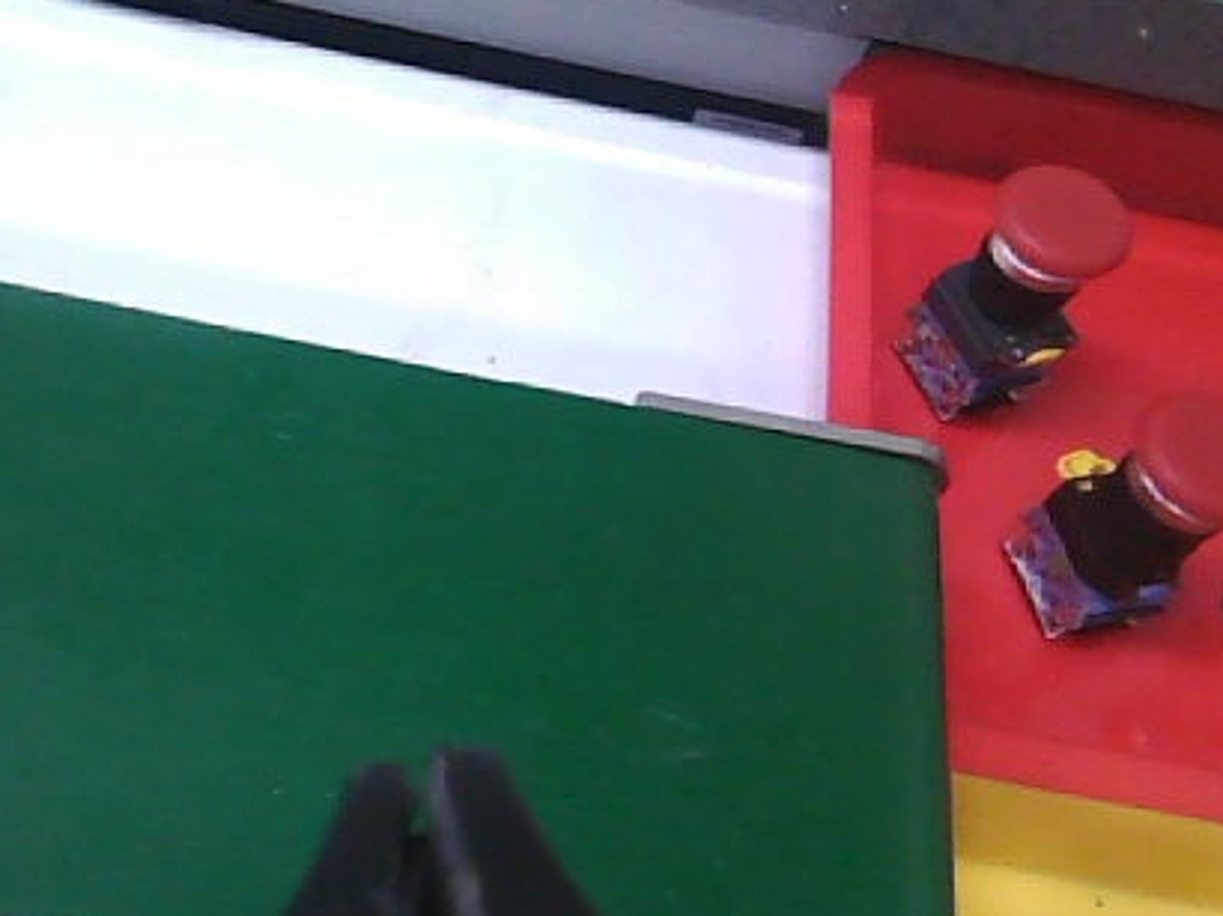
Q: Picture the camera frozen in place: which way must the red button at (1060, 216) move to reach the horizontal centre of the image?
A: Left
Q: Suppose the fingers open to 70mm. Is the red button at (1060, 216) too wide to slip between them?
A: No
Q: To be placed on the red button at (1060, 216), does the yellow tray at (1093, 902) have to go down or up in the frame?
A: Up
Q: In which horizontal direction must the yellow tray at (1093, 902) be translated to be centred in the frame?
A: Left
